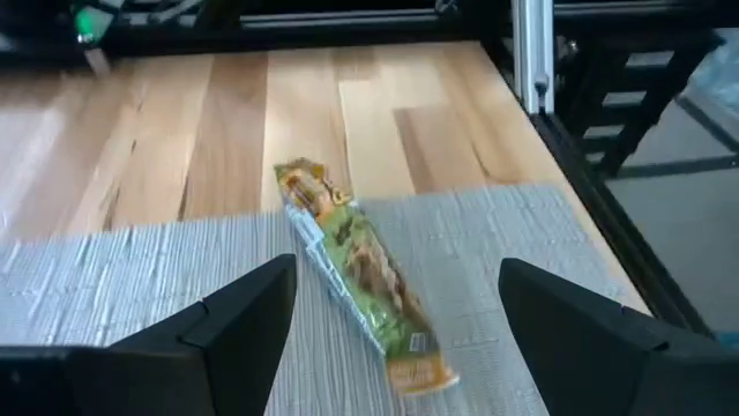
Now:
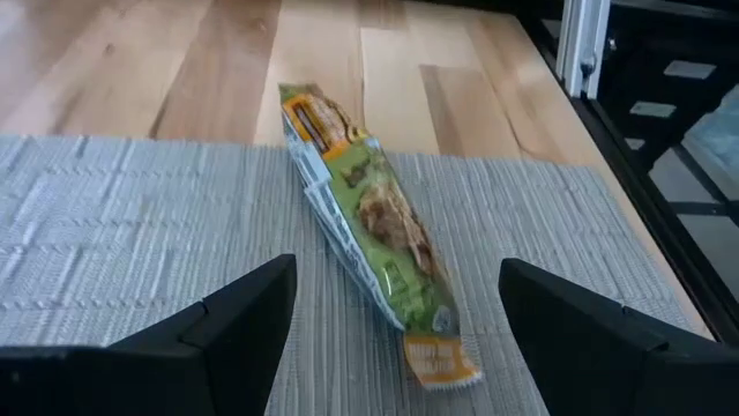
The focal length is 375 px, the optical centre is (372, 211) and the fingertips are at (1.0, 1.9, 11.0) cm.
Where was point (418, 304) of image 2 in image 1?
[395, 335]
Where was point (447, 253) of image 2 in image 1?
[426, 282]
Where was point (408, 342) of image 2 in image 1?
[389, 365]
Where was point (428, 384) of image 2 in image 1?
[409, 393]
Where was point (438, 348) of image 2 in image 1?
[416, 364]
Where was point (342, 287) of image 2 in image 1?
[344, 321]
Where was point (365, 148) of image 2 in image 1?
[347, 210]
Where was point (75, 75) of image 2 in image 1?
[113, 174]
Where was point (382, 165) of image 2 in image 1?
[362, 223]
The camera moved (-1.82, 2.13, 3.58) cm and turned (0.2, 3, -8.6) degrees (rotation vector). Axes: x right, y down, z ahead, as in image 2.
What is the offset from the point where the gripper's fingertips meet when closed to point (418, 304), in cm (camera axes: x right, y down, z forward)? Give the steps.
Same point in image 1: (395, 335)
Lens distortion: small
Corrected for the turn = (395, 335) rotated by (-0.2, -3, 8.6) degrees = (357, 337)
Disparity in x = 357 - 418 = -61 px
Pixels from centre = 357 - 372 = -15 px
Depth = (focal length * move right - pixels from centre * move ahead) / disparity = (375 * (-1.82) - (-15) * 3.58) / (-61) = (-682.5 - (-53.7)) / (-61) = -628.8 / (-61) = 10.3 cm
Right of the camera = (x - centre x) * depth / focal length = (418 - 372) * 10.3 / 375 = 1.3 cm
Down from the camera = (y - centre y) * depth / focal length = (304 - 211) * 10.3 / 375 = 2.6 cm
Offset = (right, down, depth) - fingertips = (1.3, 2.6, 10.3) - (1.0, 1.9, 11.0) = (0.3, 0.7, -0.7) cm
Would closing now pinch that exact spot? yes
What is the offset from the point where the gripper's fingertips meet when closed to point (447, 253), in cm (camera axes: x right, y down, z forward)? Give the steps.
Same point in image 1: (426, 282)
Lens distortion: small
Corrected for the turn = (426, 282) rotated by (-0.2, -3, 8.6) degrees = (395, 289)
Disparity in x = 395 - 447 = -52 px
Pixels from centre = 395 - 372 = 23 px
Depth = (focal length * move right - pixels from centre * move ahead) / disparity = (375 * (-1.82) - 23 * 3.58) / (-52) = (-682.5 - 82.34) / (-52) = -764.84 / (-52) = 14.7 cm
Right of the camera = (x - centre x) * depth / focal length = (447 - 372) * 14.7 / 375 = 2.9 cm
Down from the camera = (y - centre y) * depth / focal length = (253 - 211) * 14.7 / 375 = 1.6 cm
Offset = (right, down, depth) - fingertips = (2.9, 1.6, 14.7) - (1.0, 1.9, 11.0) = (1.9, -0.3, 3.7) cm
Would closing now pinch that exact spot? no
